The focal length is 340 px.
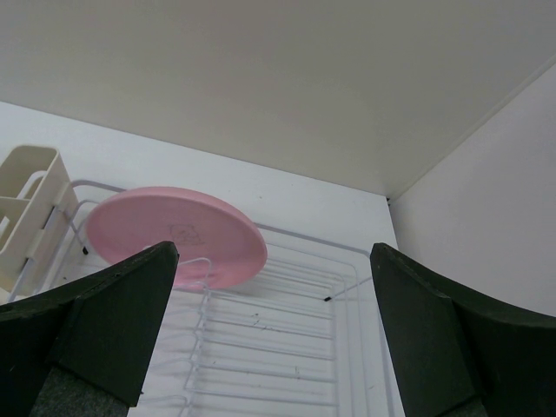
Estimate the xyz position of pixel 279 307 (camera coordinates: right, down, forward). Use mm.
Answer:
(-10, 150, 507)

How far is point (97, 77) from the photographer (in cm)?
48.5

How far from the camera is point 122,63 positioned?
468mm

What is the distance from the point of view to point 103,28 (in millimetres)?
426

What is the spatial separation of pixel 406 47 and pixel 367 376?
47.2cm

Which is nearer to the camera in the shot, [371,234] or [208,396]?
[208,396]

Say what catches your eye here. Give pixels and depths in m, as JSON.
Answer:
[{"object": "beige cutlery holder", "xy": [26, 209], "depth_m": 0.305}, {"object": "pink plate", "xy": [175, 233], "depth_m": 0.372}]

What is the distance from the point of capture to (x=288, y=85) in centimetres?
50.6

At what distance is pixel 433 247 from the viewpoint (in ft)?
2.07

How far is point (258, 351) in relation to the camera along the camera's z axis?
46.1 centimetres

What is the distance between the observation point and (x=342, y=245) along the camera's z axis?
2.004 ft

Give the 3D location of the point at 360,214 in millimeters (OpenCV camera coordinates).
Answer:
(150, 16, 681)

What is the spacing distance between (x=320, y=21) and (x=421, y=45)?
14.6 cm

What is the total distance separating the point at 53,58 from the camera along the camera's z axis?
18.08 inches

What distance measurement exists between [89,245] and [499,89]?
64.2 cm

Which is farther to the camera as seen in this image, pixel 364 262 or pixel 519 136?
pixel 364 262

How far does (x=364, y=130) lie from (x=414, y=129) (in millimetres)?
87

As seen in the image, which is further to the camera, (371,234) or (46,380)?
(371,234)
